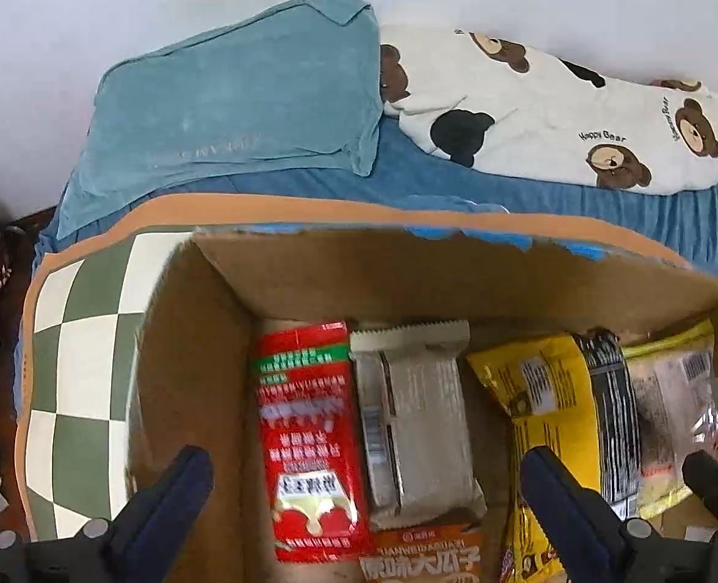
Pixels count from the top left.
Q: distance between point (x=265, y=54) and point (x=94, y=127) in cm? 48.2
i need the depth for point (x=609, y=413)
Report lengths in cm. 18.5
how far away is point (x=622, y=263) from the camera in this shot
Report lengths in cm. 14.5
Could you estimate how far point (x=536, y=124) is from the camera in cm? 68.9
